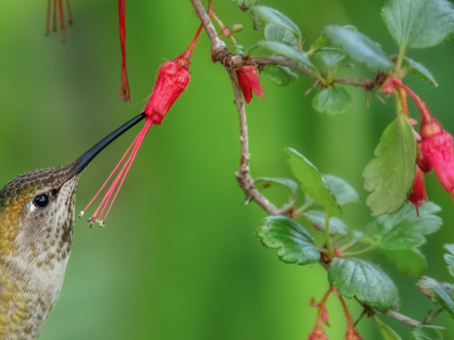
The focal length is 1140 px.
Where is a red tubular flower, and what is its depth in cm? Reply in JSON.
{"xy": [155, 114], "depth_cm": 11.0}
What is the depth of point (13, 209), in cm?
12.2
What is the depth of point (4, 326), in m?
0.125
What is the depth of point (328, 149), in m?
0.162
